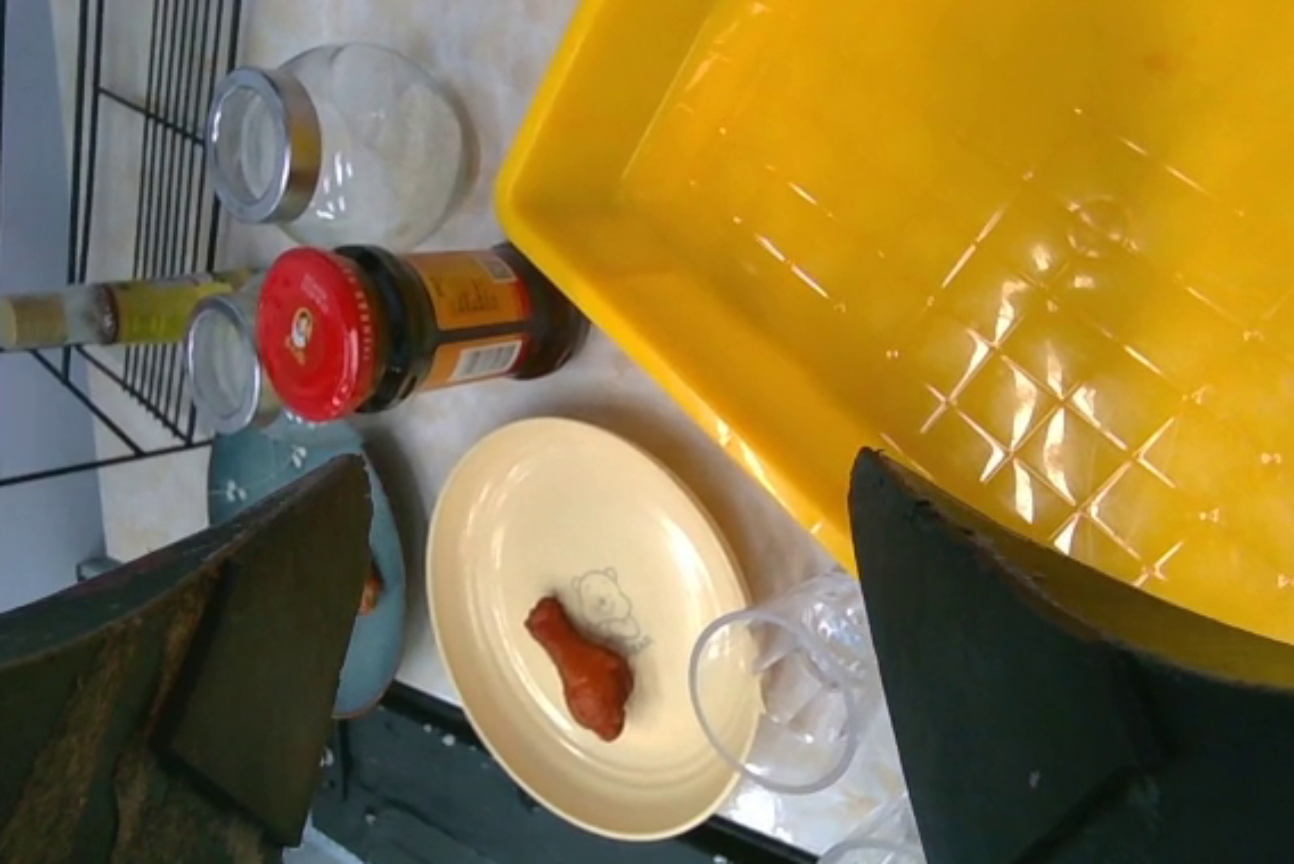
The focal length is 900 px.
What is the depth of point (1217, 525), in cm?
27.8
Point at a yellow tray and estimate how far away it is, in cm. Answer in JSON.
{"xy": [942, 142], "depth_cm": 31.6}
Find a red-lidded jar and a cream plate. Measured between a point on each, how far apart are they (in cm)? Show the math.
Red-lidded jar: pixel (365, 329), depth ≈ 31.8 cm
Cream plate: pixel (561, 511), depth ≈ 43.8 cm
Gap across the image ≈ 10.5 cm
Depth gap = 43.8 - 31.8 = 12.0 cm
Straight-line distance = √(gap across the image² + depth gap²) = √(10.5² + 12.0²) = 15.9 cm
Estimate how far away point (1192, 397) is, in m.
0.279
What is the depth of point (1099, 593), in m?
0.089
